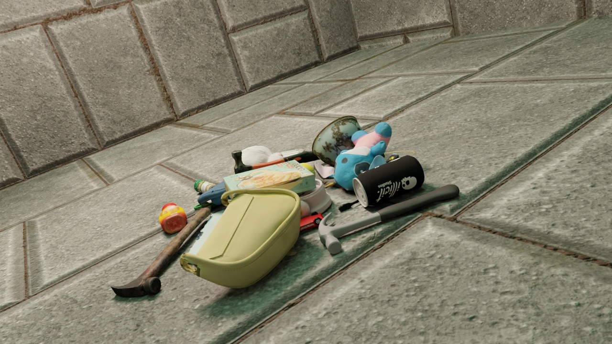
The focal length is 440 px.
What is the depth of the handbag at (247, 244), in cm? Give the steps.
Edge pixels: (181, 255), (285, 255)
Actual span: about 20.8 cm
Apparent span = 285 - 181 = 104 px
Distance from the camera = focal length * actual span / apparent span = 440 * 20.8 / 104 = 88.0 cm
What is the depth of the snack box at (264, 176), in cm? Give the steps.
Edge pixels: (223, 178), (315, 178)
Actual span: about 22.1 cm
Apparent span = 315 - 223 = 92 px
Distance from the camera = focal length * actual span / apparent span = 440 * 22.1 / 92 = 105.7 cm
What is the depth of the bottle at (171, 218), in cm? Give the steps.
Edge pixels: (171, 202), (171, 234)
Actual span: about 8.8 cm
Apparent span = 234 - 202 = 32 px
Distance from the camera = focal length * actual span / apparent span = 440 * 8.8 / 32 = 121.0 cm
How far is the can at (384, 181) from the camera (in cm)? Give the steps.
Edge pixels: (355, 194), (422, 167)
Actual span: about 16.2 cm
Apparent span = sqrt((422 - 355)^2 + (194 - 167)^2) = 72 px
Distance from the camera = focal length * actual span / apparent span = 440 * 16.2 / 72 = 99.0 cm
